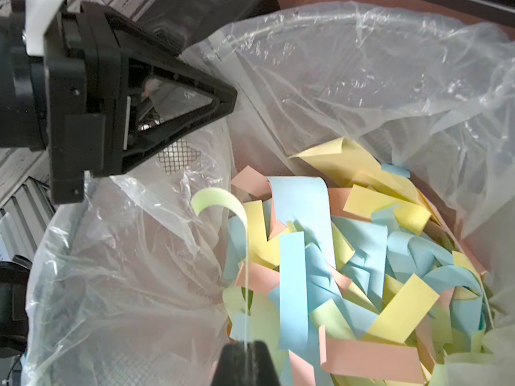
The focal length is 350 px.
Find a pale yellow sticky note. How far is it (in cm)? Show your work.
Position in the image: (405, 310)
Edges: (382, 340), (426, 283)
Size in pixels = √((426 - 382)² + (340 - 283)²) = 72 px
Physical size ≈ 4.3 cm
Depth = focal length · physical size / size in pixels = 350 · 4.3 / 72 = 20.9 cm
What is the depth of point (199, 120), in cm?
21.4
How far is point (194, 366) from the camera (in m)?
0.230
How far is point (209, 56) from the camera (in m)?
0.202
